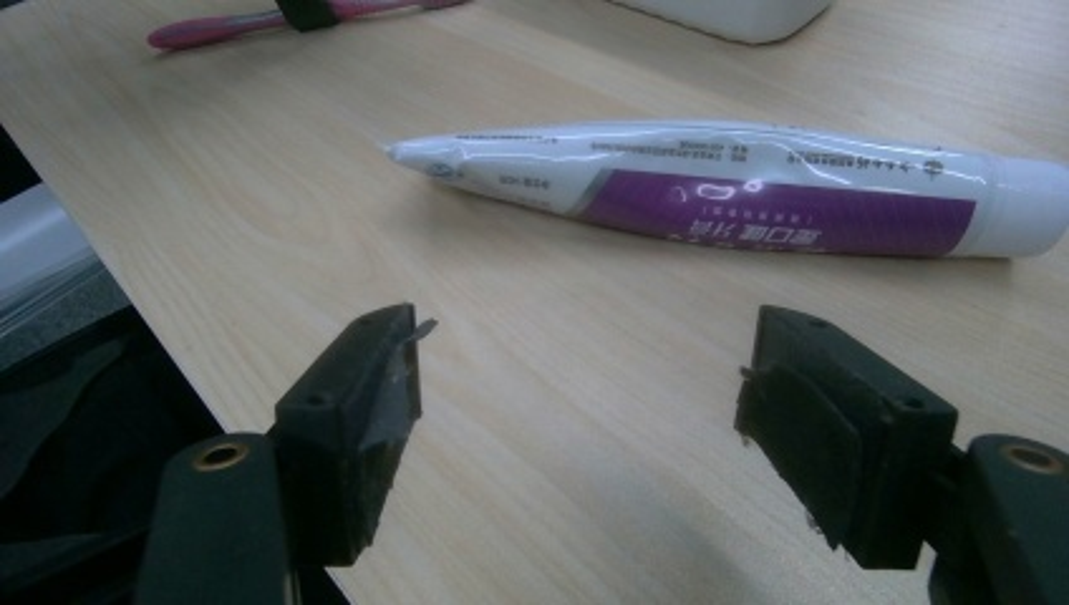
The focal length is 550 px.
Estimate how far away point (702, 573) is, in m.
0.125
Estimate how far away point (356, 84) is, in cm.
26.4
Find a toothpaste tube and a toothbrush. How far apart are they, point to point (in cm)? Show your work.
Toothpaste tube: at (714, 182), depth ≈ 16.4 cm
Toothbrush: at (195, 31), depth ≈ 30.2 cm
Gap in the image plane ≈ 26.8 cm
Depth gap = 30.2 − 16.4 = 13.8 cm
Straight-line distance = √(gap in the image plane² + depth gap²) = √(26.8² + 13.8²) = 30.1 cm
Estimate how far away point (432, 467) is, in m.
0.148
